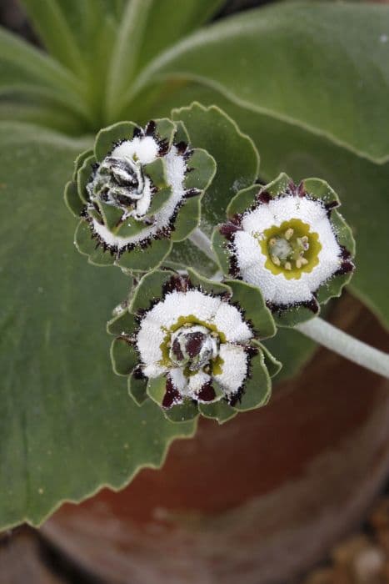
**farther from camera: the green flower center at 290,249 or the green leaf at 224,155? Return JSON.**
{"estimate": "green leaf"}

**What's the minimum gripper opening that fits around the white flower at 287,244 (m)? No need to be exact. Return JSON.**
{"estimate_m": 0.02}

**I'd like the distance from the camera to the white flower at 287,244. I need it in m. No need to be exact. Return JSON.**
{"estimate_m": 0.20}

